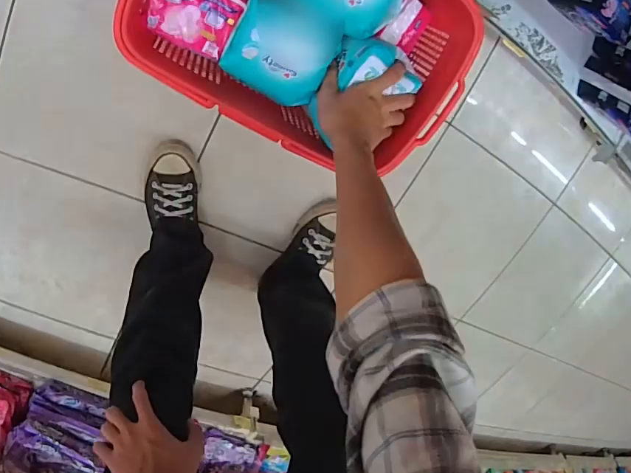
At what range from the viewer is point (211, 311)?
3.129 ft

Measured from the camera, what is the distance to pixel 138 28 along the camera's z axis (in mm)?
437

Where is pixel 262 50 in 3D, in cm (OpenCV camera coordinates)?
(-5.0, -21.0, 48.2)

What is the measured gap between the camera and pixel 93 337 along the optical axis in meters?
0.91

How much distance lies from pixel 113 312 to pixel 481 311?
87.1 centimetres

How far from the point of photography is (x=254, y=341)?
40.06 inches

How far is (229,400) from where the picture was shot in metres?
1.10

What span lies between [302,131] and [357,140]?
0.449 feet

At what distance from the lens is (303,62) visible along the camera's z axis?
0.50 meters

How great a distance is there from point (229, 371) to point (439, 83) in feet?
2.69

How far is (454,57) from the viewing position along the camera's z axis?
1.749 ft

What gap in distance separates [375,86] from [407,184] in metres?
0.35

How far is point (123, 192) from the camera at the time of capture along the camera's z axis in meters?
0.76

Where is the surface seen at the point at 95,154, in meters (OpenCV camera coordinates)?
(-0.376, -0.147, 0.713)

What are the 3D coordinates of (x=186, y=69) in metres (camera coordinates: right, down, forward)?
(-0.143, -0.199, 0.495)

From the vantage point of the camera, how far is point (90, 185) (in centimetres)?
73.8

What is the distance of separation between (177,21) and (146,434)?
18.25 inches

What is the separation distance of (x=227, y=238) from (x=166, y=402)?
1.289 ft
